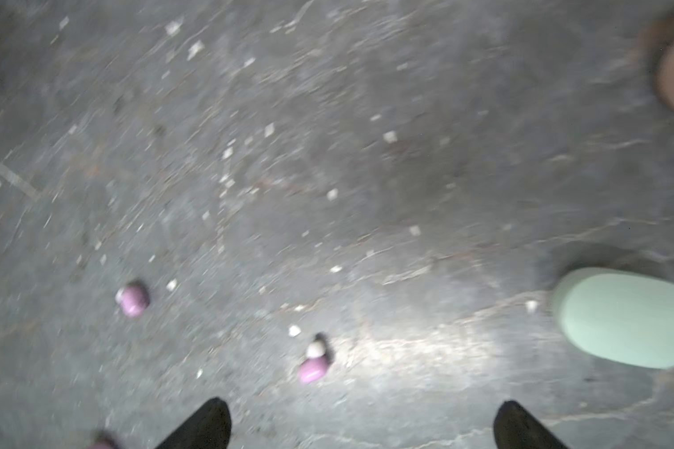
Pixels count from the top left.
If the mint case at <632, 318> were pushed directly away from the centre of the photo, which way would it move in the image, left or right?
Right.
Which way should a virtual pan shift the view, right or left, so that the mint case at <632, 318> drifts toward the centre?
Right.
